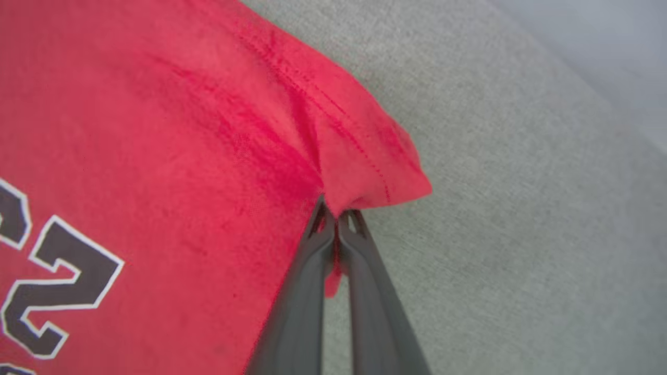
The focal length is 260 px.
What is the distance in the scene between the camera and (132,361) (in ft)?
0.444

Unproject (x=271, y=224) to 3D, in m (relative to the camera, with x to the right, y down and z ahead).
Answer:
(-0.032, 0.021, 0.135)

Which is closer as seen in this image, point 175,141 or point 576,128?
point 175,141

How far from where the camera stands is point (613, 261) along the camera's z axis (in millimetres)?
161

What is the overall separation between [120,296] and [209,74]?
0.127m

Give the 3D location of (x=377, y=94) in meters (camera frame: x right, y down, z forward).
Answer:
(0.024, -0.048, 0.135)

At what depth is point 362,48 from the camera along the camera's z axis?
0.134m

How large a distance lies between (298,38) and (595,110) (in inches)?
7.45

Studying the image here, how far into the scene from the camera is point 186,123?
0.418 feet

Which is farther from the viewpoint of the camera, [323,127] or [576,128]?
[576,128]

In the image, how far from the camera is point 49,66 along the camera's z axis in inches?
4.71

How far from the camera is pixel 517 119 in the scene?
0.478 ft

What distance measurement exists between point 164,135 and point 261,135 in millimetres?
48

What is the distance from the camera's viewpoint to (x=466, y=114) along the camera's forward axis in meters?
0.141

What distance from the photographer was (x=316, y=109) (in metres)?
0.127

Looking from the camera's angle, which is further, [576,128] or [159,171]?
[576,128]

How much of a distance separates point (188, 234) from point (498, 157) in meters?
0.176

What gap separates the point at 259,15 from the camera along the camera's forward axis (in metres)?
0.127

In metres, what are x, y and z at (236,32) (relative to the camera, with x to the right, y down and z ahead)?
(-0.047, -0.076, 0.125)

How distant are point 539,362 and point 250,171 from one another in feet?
0.732

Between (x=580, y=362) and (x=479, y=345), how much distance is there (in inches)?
3.43
